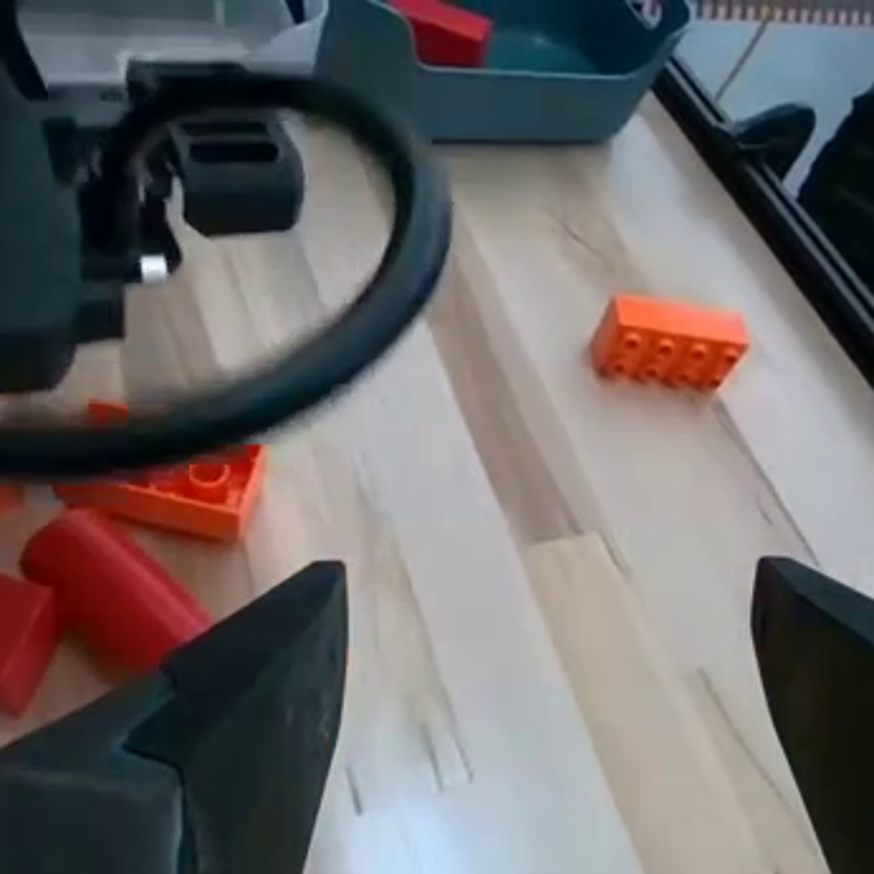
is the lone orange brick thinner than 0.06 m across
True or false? True
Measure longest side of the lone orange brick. Around 0.068 m, longest side.
